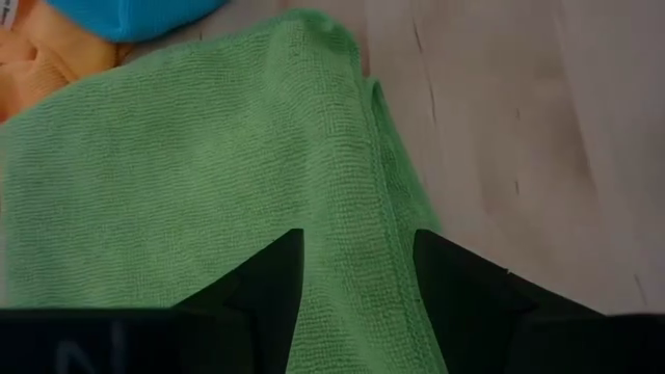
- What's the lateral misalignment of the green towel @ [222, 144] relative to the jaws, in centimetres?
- Looks like 6.8 centimetres left.
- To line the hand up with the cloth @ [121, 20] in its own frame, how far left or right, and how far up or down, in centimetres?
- Move 12.9 centimetres left and 8.1 centimetres up.
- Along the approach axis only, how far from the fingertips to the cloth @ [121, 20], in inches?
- Around 4.2 inches to go.
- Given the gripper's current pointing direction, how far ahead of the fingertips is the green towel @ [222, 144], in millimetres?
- Close to 73 millimetres.
